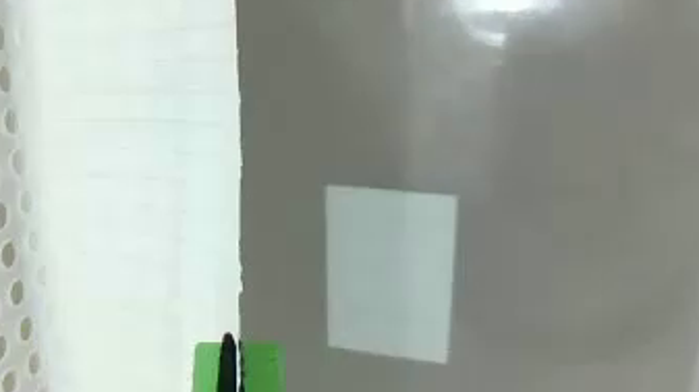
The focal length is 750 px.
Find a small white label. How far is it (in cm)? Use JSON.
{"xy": [393, 270], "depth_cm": 20.0}
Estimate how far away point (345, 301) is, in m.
0.210
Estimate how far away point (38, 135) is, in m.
0.212
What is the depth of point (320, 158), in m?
0.198
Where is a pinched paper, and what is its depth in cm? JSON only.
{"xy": [133, 208], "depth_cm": 21.0}
